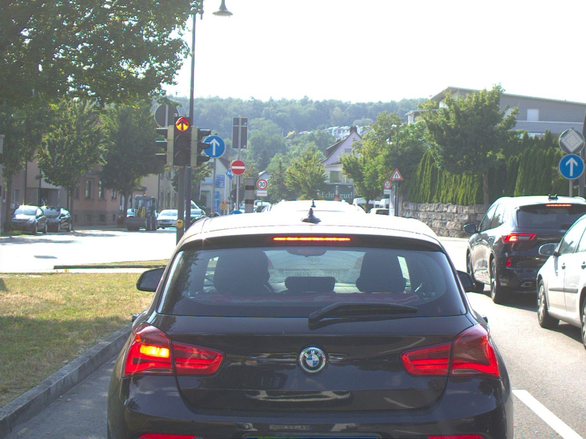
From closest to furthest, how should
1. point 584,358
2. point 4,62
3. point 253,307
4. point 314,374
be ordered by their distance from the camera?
point 314,374 < point 253,307 < point 584,358 < point 4,62

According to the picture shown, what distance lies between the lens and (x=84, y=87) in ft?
52.3

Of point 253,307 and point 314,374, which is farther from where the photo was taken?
point 253,307

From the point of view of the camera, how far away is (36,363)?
10.6 meters

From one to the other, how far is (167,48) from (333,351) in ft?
39.6

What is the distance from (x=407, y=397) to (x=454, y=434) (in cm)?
23

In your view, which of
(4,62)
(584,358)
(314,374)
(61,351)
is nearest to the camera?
(314,374)

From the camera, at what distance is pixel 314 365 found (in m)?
4.85

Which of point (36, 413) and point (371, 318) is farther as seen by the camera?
point (36, 413)

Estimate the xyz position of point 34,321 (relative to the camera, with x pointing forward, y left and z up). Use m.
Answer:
(14.41, 2.95, -1.15)

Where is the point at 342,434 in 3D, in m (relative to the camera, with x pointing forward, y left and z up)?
(4.80, -0.19, -0.82)

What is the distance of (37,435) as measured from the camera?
26.5 feet

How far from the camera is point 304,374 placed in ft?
16.0

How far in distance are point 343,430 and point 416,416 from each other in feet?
0.99

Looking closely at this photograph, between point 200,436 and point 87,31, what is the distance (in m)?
12.8

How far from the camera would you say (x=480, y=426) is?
16.1 ft

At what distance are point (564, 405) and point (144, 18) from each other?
9.32 meters

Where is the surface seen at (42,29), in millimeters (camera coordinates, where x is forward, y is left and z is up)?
(16093, 3208, 2424)

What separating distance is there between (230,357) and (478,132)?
57000 millimetres

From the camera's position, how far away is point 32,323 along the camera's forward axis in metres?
14.2

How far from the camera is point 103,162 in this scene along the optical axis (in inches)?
3137

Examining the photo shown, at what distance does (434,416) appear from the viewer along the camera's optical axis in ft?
16.1

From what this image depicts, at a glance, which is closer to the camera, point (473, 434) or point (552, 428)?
point (473, 434)
